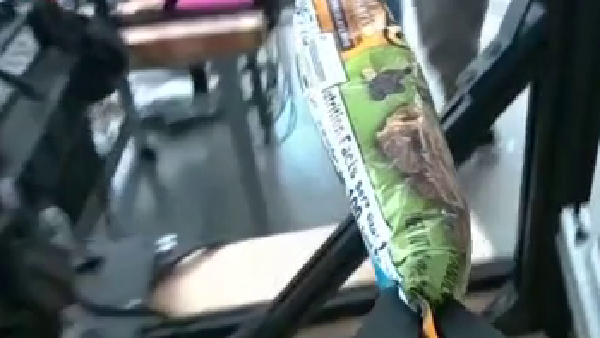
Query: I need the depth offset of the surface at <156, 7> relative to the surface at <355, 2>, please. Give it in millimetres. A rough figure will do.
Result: approximately 1202 millimetres
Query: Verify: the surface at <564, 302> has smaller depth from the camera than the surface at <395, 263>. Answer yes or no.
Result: no
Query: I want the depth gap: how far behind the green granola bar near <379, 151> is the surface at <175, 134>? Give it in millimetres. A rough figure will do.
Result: approximately 2325 millimetres
